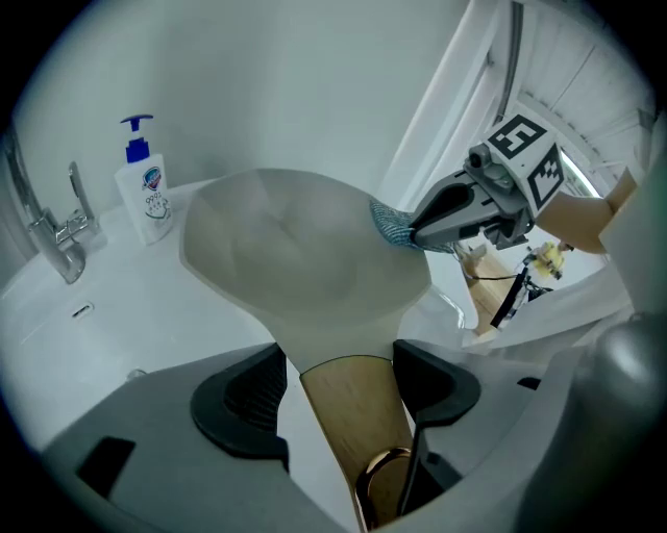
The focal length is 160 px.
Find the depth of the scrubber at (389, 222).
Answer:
191 mm
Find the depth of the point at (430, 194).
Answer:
189 mm
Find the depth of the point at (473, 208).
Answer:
134 mm
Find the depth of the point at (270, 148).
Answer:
383 mm
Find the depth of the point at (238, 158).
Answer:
340 mm
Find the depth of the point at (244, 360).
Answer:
65 mm
